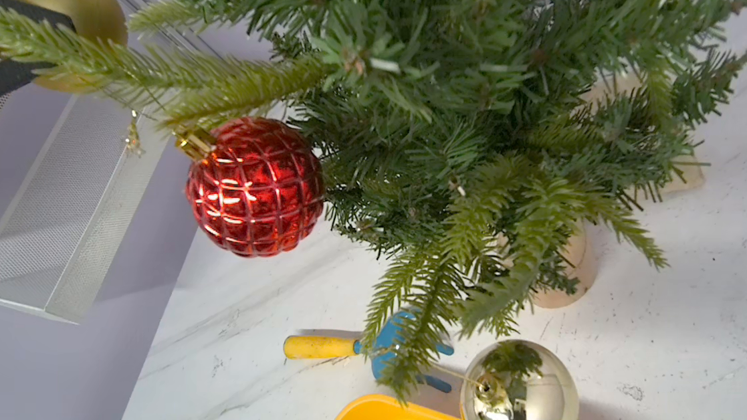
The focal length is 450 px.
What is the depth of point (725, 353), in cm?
33.2
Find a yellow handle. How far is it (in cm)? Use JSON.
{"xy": [298, 346], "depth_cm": 53.0}
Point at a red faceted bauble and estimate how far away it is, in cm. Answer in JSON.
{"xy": [254, 189], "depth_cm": 18.2}
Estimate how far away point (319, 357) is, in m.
0.520
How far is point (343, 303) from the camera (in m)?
0.547
